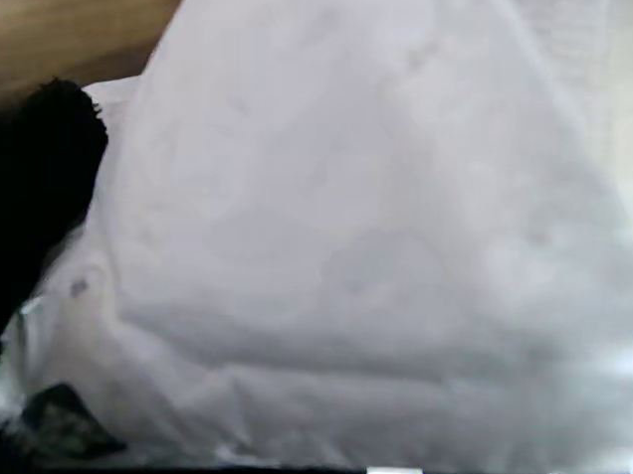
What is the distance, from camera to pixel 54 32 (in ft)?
0.494

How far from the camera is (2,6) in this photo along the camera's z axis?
0.442 feet

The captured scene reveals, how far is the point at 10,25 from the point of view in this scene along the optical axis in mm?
142

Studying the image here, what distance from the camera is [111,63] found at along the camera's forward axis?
174 mm
